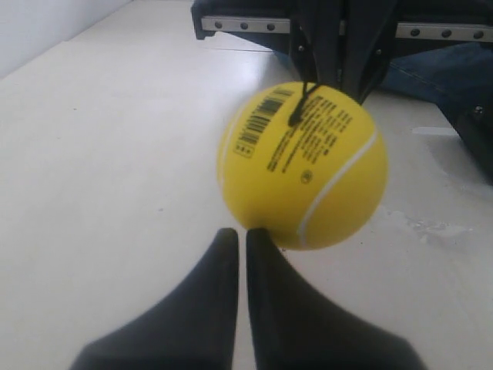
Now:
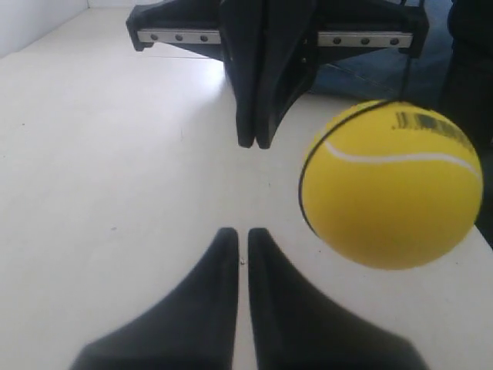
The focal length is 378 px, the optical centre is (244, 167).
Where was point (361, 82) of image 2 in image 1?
[407, 78]
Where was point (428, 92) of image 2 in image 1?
[478, 91]
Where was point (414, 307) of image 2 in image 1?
[456, 304]
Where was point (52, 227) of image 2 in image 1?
[103, 205]
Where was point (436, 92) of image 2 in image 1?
[486, 91]
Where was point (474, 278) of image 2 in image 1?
out of view
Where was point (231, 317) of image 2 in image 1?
on the gripper
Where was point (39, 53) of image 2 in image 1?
[89, 42]
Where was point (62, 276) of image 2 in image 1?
[113, 250]
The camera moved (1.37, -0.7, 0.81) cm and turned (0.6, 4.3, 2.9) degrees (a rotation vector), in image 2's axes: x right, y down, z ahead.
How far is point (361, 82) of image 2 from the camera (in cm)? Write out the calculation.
Same point in image 1: (407, 78)
Lens distortion: small
With the camera's turn undone = (407, 78) rotated by (-0.6, -4.3, -2.9) degrees = (370, 77)
Shift in x = 370 - 361 = 9 px, too small to triangulate
Depth: about 53.5 cm
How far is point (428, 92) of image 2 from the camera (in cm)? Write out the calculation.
Same point in image 1: (478, 91)
Lens distortion: small
With the camera's turn undone = (478, 91) rotated by (-0.6, -4.3, -2.9) degrees = (436, 88)
Shift in x = 436 - 428 = 8 px, too small to triangulate
Depth: about 51.4 cm
